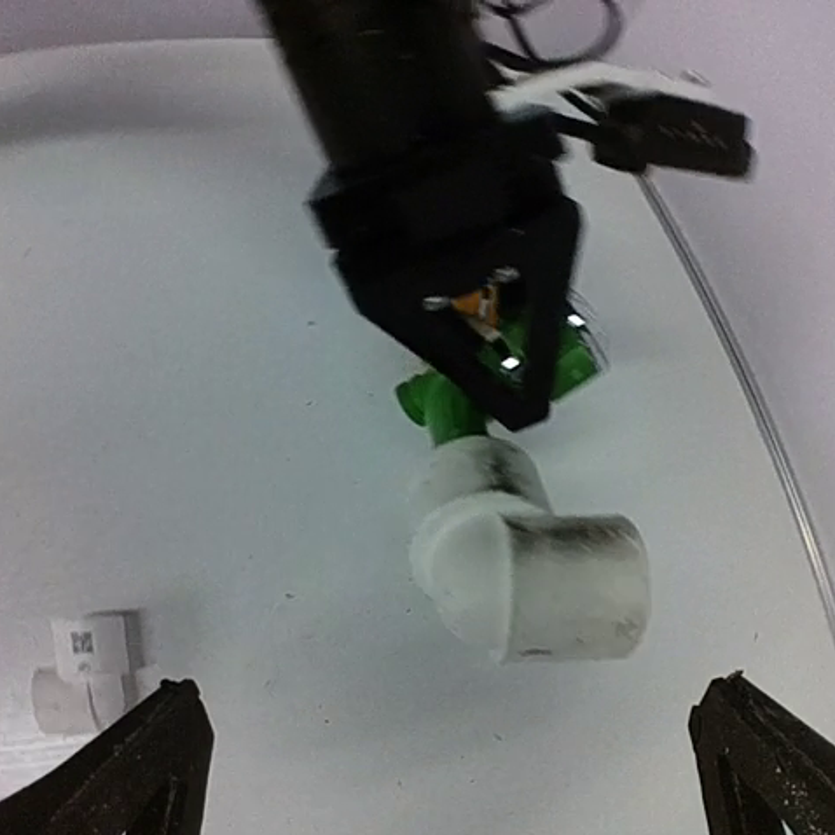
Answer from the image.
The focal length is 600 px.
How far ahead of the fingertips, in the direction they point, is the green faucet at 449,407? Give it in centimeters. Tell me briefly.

Approximately 12.8 centimetres.

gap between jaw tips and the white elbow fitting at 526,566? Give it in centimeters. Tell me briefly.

Close to 4.2 centimetres.

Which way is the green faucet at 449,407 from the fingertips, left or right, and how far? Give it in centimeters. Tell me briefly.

Should be 0.3 centimetres left.

